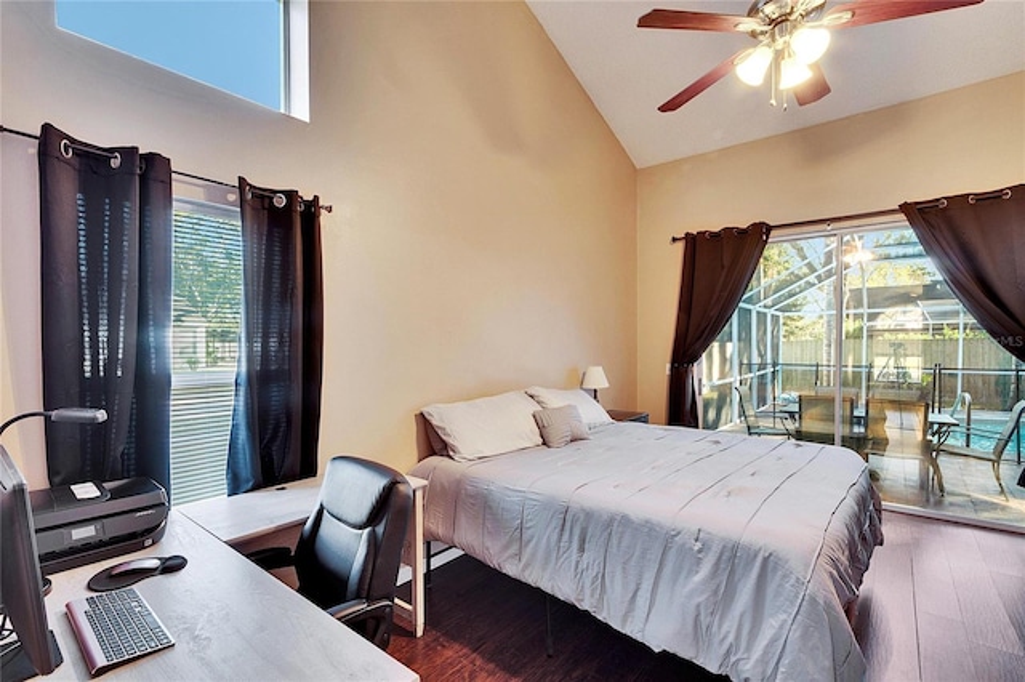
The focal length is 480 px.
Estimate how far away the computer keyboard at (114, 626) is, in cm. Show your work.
Opposite edges: (81, 653), (162, 621)
Physical size ≈ 18.9 cm
Size in the image = √((162 − 81)² + (653 − 621)²) = 87 px
Depth = focal length × physical size ÷ size in the image = 480 × 18.9 ÷ 87 = 104.3 cm
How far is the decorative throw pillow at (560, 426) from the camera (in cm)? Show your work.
Opposite edges: (539, 431), (582, 418)
Physical size ≈ 28.5 cm
Size in the image = √((582 − 539)² + (431 − 418)²) = 45 px
Depth = focal length × physical size ÷ size in the image = 480 × 28.5 ÷ 45 = 304.0 cm
